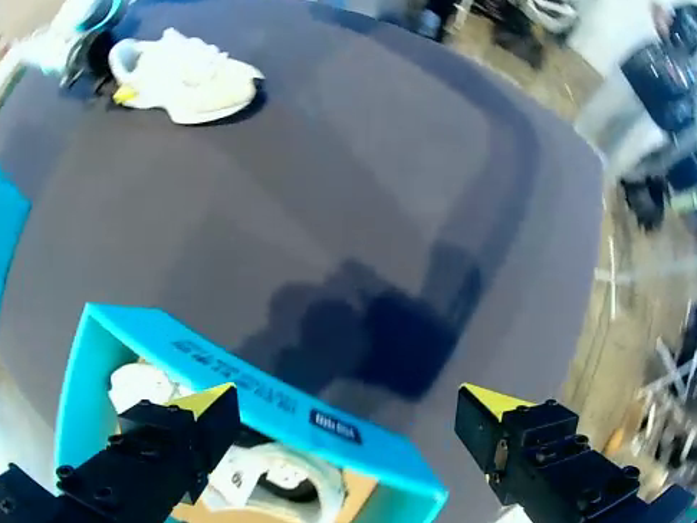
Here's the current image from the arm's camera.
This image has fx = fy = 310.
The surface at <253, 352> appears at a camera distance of 34.0 cm.
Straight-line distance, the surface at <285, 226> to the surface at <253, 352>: 16.0 cm.
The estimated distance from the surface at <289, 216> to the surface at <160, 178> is 20.9 cm.
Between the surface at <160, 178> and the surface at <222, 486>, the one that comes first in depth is the surface at <222, 486>.
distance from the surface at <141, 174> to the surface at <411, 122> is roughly 41.6 cm
